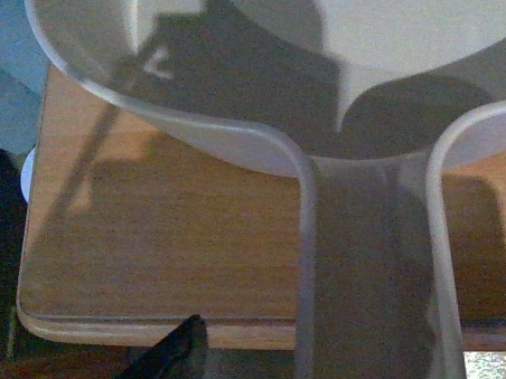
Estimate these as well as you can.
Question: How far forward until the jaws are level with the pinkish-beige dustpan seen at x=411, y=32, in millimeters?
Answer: 114 millimeters ahead.

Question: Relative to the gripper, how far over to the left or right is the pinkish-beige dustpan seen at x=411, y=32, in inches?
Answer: About 1 inch to the right.

